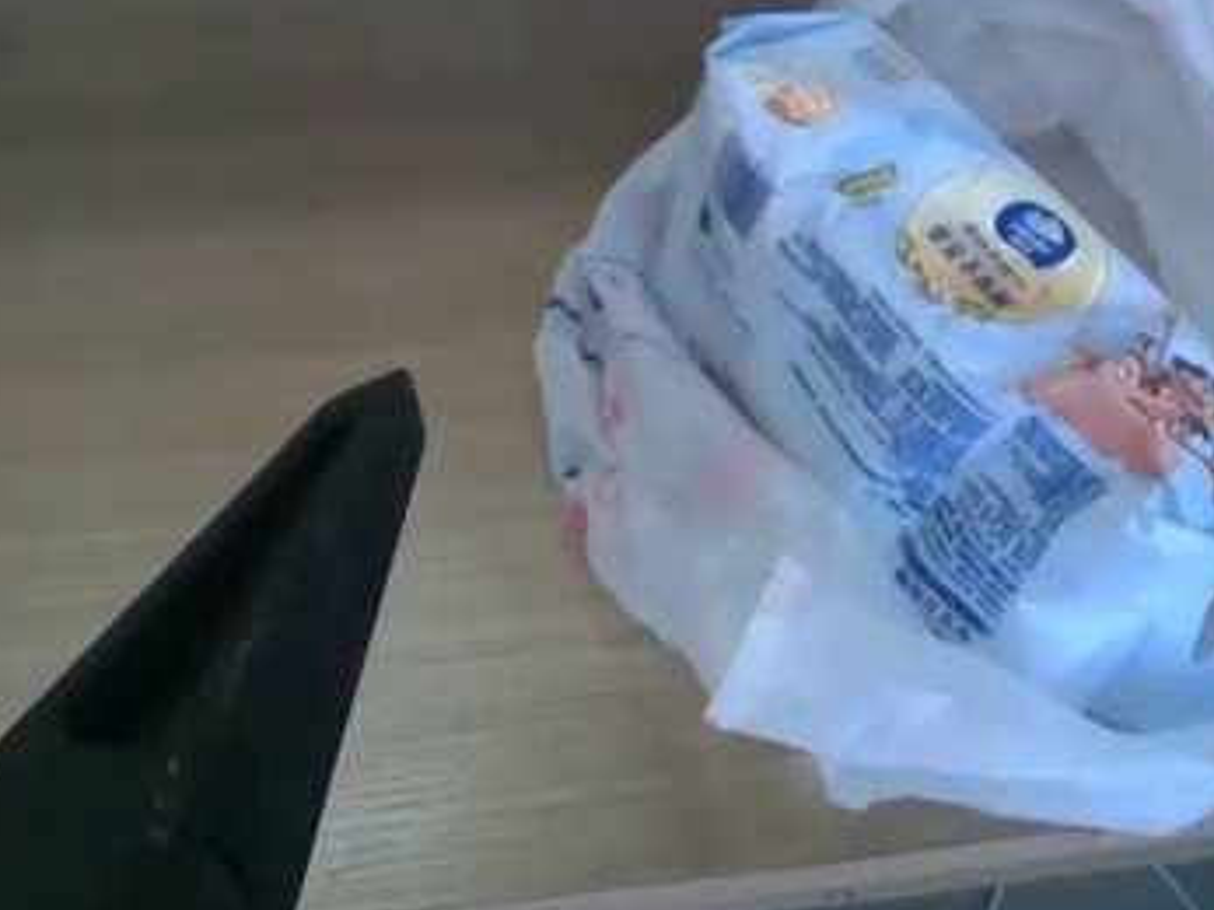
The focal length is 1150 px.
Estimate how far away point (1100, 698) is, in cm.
29.1
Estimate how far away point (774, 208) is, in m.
0.305
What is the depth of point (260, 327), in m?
0.401
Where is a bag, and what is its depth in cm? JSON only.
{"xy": [1009, 593], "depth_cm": 28.4}
